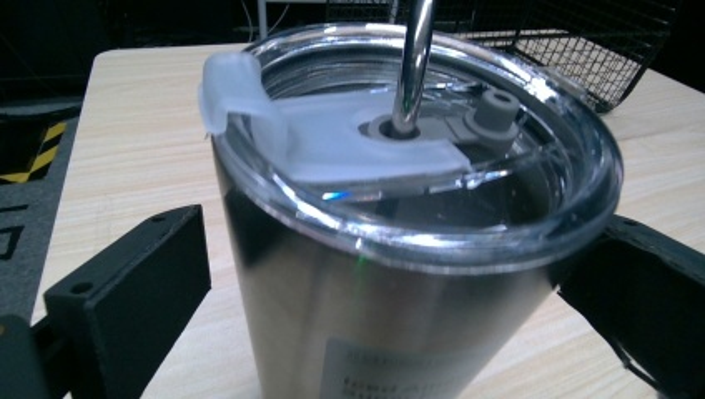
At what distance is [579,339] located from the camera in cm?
23.7

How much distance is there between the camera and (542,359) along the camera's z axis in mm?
225

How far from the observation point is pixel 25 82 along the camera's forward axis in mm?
1415

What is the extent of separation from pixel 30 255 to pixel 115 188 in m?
0.937

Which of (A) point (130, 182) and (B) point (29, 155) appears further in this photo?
(B) point (29, 155)

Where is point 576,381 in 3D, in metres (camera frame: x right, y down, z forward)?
(0.135, 0.110, 0.217)

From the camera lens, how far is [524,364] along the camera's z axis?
0.222 m

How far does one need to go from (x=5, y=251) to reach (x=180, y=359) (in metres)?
1.098

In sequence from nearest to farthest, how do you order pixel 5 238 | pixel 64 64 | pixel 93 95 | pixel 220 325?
pixel 220 325
pixel 93 95
pixel 5 238
pixel 64 64

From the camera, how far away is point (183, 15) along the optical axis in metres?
1.763

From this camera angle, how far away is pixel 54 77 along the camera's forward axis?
1.432m

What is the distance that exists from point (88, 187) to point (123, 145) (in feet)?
0.191

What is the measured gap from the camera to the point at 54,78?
143.5cm

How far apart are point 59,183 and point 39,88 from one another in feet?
1.948

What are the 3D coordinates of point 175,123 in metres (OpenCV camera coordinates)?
(-0.180, -0.077, 0.365)

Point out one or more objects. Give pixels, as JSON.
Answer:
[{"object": "metal straw", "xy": [413, 67]}]

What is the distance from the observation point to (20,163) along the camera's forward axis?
118.5 centimetres

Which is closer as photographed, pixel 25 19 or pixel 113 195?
pixel 113 195
